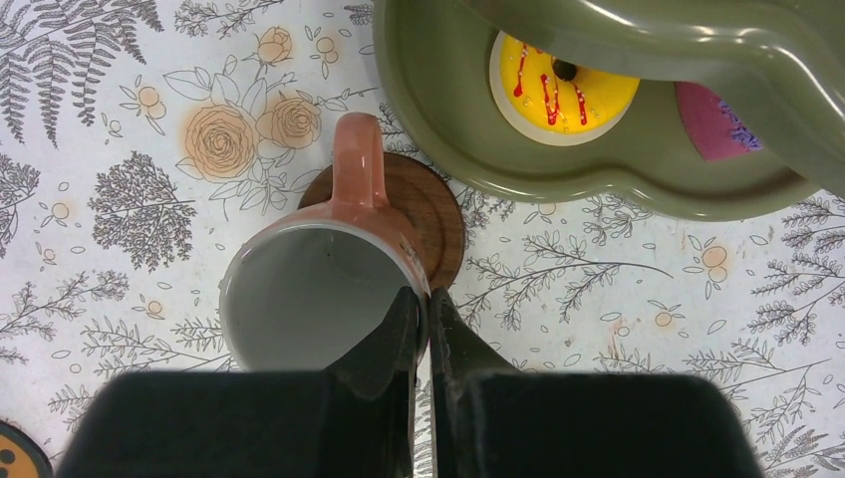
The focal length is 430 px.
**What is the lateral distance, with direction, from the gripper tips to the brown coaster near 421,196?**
left: 0.2 cm

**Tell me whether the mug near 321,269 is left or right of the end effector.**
left

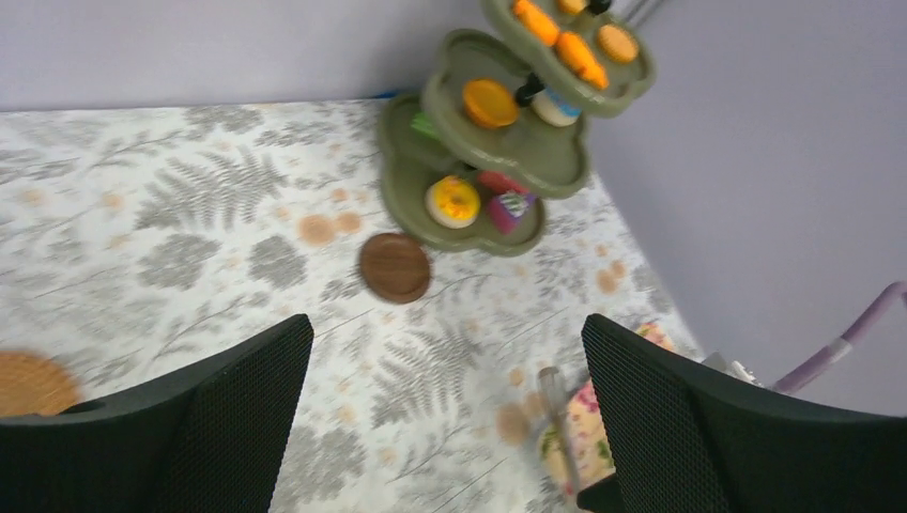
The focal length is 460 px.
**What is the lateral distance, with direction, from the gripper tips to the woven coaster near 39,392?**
left: 32.1 cm

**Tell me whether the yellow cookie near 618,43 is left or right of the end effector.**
right

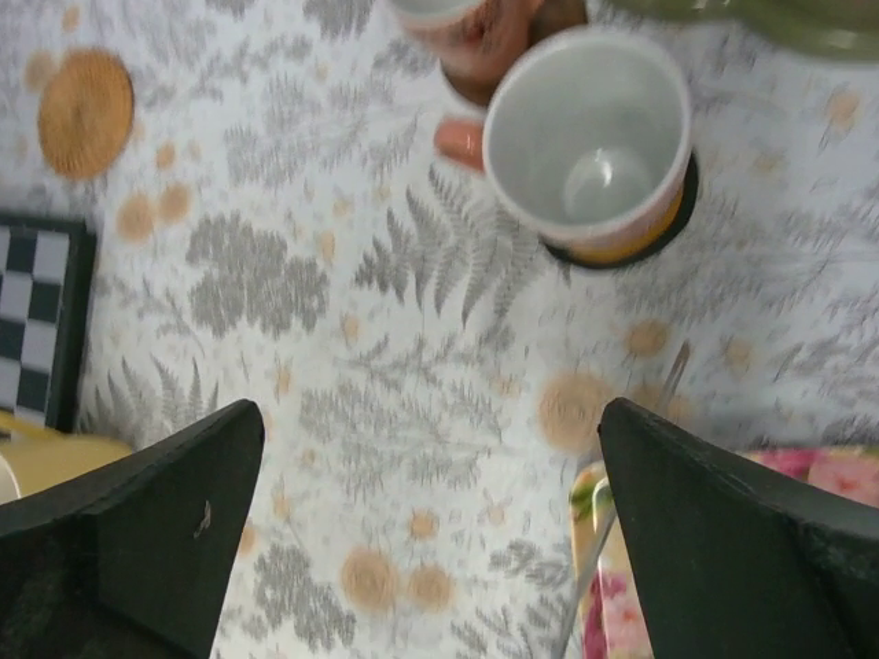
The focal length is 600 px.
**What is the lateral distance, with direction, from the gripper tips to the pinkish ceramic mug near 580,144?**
right: 8.0 cm

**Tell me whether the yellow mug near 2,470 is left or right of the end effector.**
left

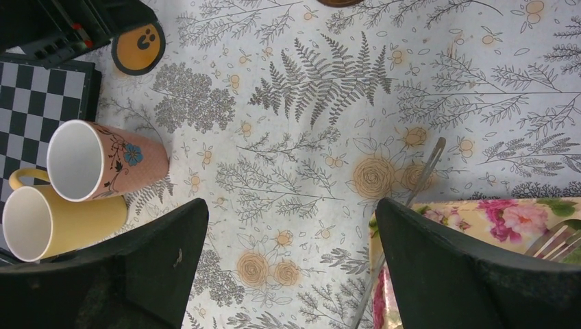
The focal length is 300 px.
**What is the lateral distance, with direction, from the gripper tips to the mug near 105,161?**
left: 17.9 cm

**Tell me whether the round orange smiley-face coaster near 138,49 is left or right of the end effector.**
left

